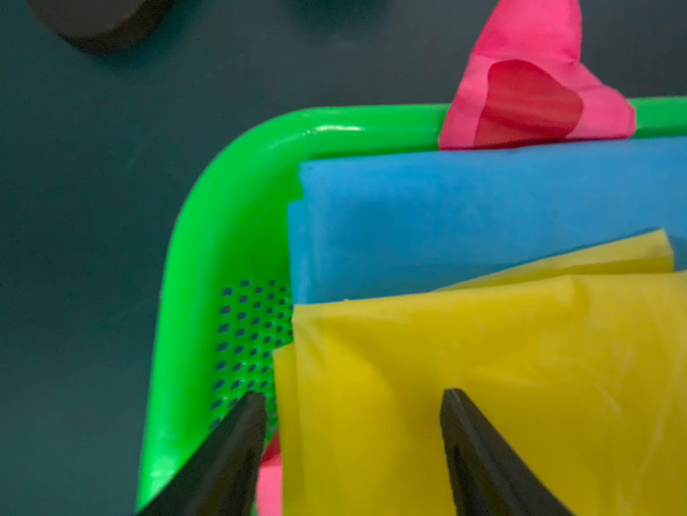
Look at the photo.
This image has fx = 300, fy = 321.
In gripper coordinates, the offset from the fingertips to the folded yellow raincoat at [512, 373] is 49 mm to the right, 11 mm up and 6 mm forward.
